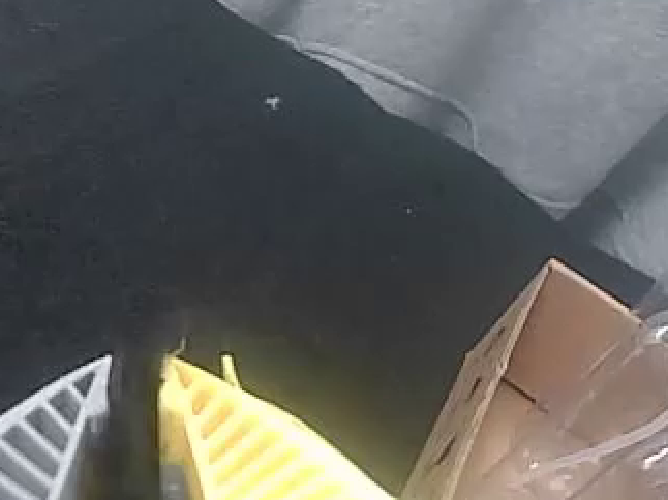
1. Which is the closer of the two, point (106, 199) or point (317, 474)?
point (317, 474)
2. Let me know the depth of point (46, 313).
26.7 cm
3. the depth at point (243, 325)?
30.3 cm
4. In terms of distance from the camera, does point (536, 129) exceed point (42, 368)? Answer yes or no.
yes
